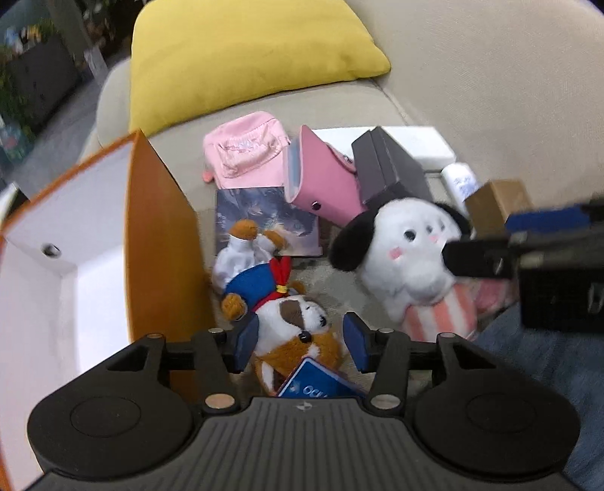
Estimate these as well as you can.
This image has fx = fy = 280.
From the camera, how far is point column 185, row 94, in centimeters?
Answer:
Somewhere near 35.2 cm.
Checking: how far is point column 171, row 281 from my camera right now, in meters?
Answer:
Approximately 0.165 m.
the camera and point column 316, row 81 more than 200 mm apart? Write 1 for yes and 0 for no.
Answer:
1
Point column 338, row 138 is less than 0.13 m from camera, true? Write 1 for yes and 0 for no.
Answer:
0
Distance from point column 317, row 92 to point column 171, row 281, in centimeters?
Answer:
Around 32.8 cm, point to point.
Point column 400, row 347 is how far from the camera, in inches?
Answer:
The depth is 3.6 in.
